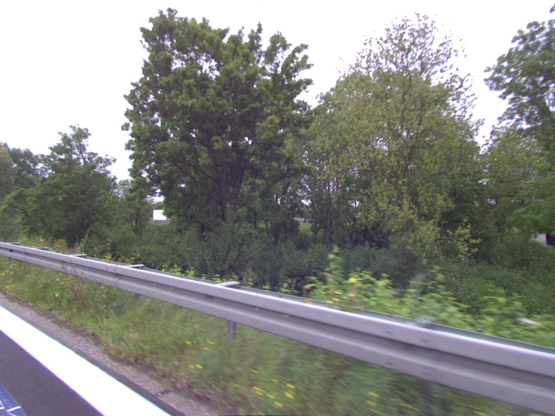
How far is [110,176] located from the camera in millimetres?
32220

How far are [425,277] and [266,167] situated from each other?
472 inches

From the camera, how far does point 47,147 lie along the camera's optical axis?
29.3m

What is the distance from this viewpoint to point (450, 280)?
1987 centimetres

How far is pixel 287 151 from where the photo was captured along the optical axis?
991 cm

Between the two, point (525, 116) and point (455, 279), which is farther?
point (525, 116)

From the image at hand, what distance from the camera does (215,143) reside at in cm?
1010

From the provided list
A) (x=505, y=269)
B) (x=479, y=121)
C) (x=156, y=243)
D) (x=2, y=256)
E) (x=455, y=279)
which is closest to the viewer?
(x=2, y=256)

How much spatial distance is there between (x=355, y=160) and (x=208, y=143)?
10.9 m

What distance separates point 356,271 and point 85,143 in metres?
25.9

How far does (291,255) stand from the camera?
33.7m

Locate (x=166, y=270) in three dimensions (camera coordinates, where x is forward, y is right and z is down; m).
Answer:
(37.44, -12.25, 6.71)

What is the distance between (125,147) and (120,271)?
29514 mm

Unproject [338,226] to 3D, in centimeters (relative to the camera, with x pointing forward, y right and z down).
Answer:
(3857, 665, 196)

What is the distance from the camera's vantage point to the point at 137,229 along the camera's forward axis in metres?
68.5

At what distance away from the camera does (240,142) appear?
34.3 feet

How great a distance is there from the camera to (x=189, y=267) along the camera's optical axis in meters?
42.7

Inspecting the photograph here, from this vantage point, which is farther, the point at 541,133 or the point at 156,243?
the point at 156,243

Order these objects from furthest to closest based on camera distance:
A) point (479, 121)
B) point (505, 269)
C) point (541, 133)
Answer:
point (505, 269)
point (541, 133)
point (479, 121)

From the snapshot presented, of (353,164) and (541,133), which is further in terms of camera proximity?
(541,133)

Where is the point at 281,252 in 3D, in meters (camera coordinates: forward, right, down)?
(33.93, 0.36, 4.22)

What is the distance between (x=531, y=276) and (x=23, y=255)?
32.0 metres

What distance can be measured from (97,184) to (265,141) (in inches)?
1032
